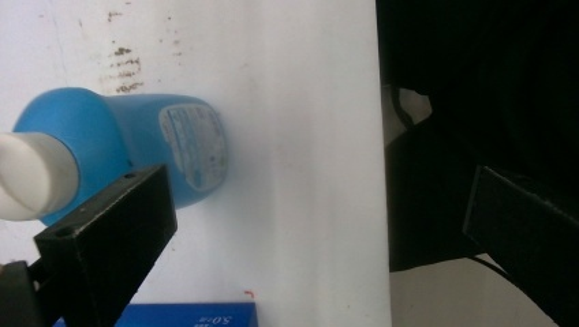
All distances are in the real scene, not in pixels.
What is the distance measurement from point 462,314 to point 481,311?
0.063 m

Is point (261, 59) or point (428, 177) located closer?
point (261, 59)

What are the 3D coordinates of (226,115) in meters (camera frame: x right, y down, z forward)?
(-0.061, -0.047, 0.283)

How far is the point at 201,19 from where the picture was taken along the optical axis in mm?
271

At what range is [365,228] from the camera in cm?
29.0

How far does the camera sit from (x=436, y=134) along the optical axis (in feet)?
1.340

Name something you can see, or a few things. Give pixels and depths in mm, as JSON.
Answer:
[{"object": "white sheet", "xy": [301, 82], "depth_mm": 273}, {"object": "blue bottle", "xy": [144, 146], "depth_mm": 152}, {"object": "flat blue carton", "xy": [190, 314], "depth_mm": 303}, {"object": "white cap", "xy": [34, 175], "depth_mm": 103}]

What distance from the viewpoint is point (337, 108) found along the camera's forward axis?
27.5 cm

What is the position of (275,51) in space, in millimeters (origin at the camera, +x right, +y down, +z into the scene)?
(-13, -103, 271)

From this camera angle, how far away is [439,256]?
0.414m

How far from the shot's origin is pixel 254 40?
0.270 meters

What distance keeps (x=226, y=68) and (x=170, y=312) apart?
0.836 feet

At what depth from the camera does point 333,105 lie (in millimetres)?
274

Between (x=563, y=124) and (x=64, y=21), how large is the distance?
1.683 feet

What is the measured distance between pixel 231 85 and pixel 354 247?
0.648 feet

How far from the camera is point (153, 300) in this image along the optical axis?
32.1cm

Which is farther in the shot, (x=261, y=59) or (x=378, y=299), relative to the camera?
(x=378, y=299)

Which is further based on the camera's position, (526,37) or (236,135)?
(526,37)
